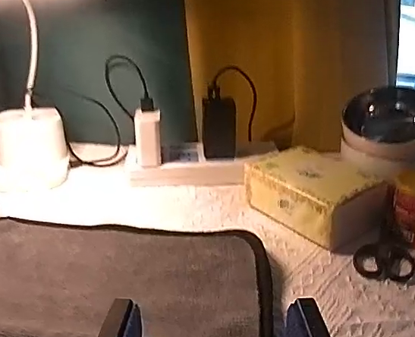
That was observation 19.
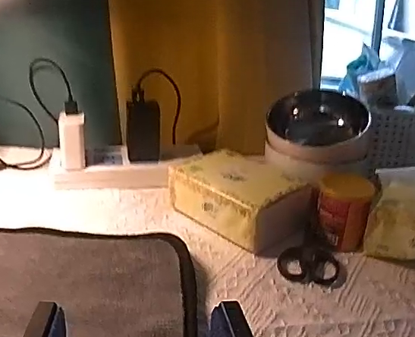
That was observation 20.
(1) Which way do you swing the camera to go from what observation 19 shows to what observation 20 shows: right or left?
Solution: Right
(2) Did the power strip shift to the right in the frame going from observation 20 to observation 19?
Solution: Yes
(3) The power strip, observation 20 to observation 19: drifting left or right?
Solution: Right
